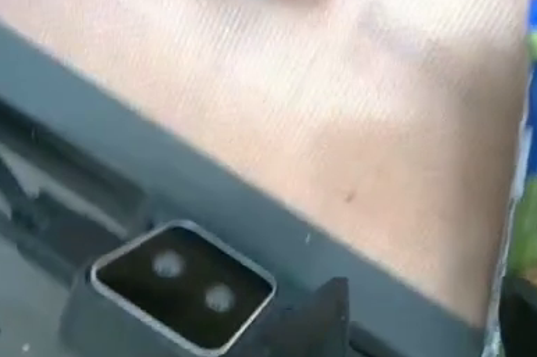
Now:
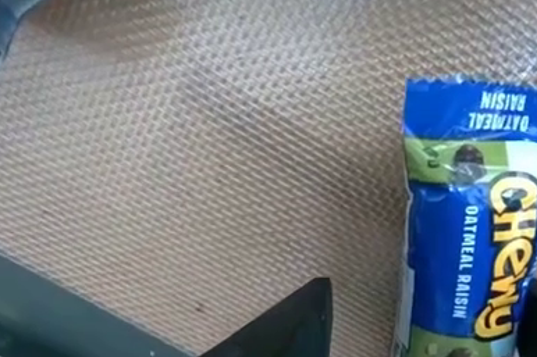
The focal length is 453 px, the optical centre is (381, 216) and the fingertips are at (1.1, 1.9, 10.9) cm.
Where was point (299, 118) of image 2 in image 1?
[442, 40]
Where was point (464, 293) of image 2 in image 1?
out of view
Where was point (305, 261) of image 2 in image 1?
[438, 154]
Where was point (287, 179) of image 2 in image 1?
[427, 87]
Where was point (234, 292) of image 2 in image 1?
[378, 184]
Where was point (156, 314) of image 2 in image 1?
[313, 204]
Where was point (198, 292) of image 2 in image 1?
[348, 184]
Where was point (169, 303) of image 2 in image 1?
[324, 194]
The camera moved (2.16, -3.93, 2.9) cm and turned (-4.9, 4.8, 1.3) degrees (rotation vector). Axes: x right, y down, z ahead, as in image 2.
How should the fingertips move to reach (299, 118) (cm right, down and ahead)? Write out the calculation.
Match in image 1: (442, 40)
Lens distortion: small
With the camera's turn undone = (442, 40) rotated by (4.9, -4.8, -1.3) degrees = (401, -6)
Shift in y = -6 - 118 = -124 px
Pixels from centre = -6 - 216 = -222 px
Depth = (focal length * move down - pixels from centre * move ahead) / shift = (453 * (-3.93) - (-222) * 2.9) / (-124) = (-1780.29 - (-643.8)) / (-124) = -1136.49 / (-124) = 9.2 cm
Right of the camera = (x - centre x) * depth / focal length = (299 - 381) * 9.2 / 453 = -1.7 cm
Down from the camera = (y - centre y) * depth / focal length = (118 - 216) * 9.2 / 453 = -2.0 cm
From the fingertips = (right, down, depth) - fingertips = (-1.7, -2.0, 9.2) - (1.1, 1.9, 10.9) = (-2.8, -3.9, -1.7) cm
Is that point where the fingertips would close? no
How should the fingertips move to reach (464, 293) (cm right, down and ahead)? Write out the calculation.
Match in image 1: out of view, so can't triangulate
Depth ≈ 8.1 cm
Right of the camera = (x - centre x) * depth / focal length = (464 - 381) * 8.1 / 453 = 1.5 cm
Down from the camera = (y - centre y) * depth / focal length = (293 - 216) * 8.1 / 453 = 1.4 cm
From the fingertips = (right, down, depth) - fingertips = (1.5, 1.4, 8.1) - (1.1, 1.9, 10.9) = (0.4, -0.5, -2.8) cm
Is that point where the fingertips would close? maybe
